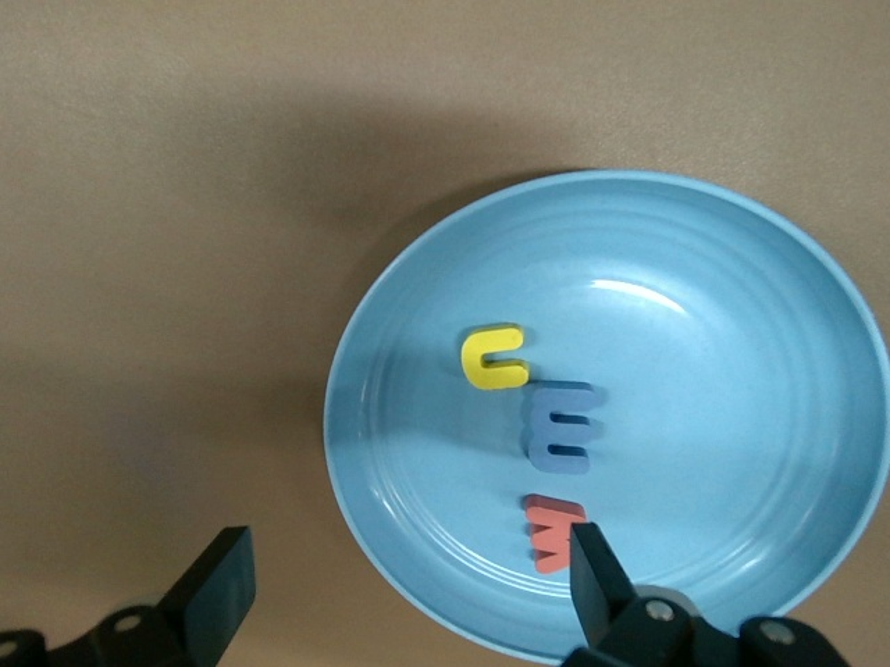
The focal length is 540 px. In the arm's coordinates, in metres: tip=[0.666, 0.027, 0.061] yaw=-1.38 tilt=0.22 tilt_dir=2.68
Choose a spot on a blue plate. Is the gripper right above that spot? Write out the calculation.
Blue plate: at (727, 343)
Spot straight below the gripper: (439, 440)
Gap right in the picture ≈ 0.107 m
Gap up in the picture ≈ 0.044 m
Picture right, in the arm's axes = (cos(yaw), sin(yaw)) = (cos(-1.38), sin(-1.38)) = (0.190, -0.982)
Picture up, in the arm's axes = (-sin(yaw), cos(yaw)) = (0.982, 0.190)
Move = gap right · picture right + gap up · picture up = 0.107 · (0.190, -0.982) + 0.044 · (0.982, 0.190) = (0.064, -0.097) m
Target = tip + move = (0.666, 0.027) + (0.064, -0.097) = (0.730, -0.070) m
Length of the move = √(0.064² + (-0.097)²) = 0.116 m
Lined up (within 0.02 m)? 0.116 ≥ 0.02, so no
